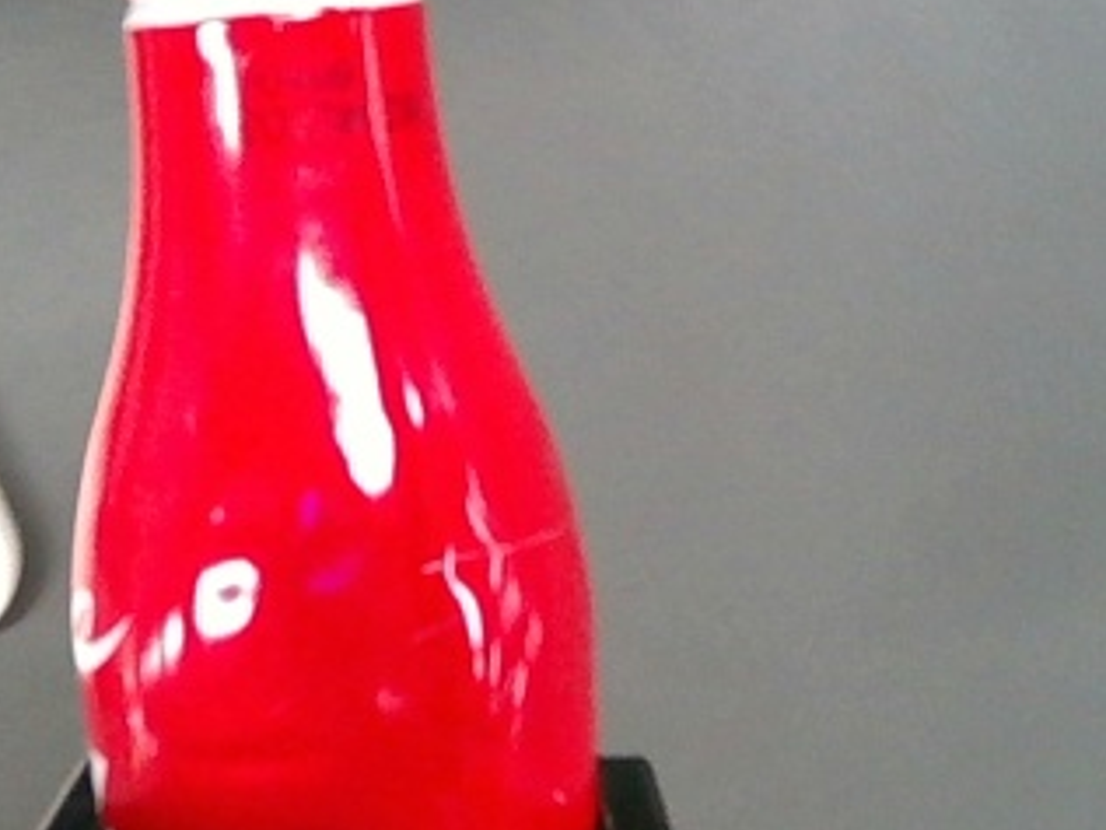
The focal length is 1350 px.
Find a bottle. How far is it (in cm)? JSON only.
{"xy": [330, 604], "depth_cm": 11.0}
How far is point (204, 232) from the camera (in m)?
0.112
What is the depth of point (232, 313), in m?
0.111
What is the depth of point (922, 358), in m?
0.468
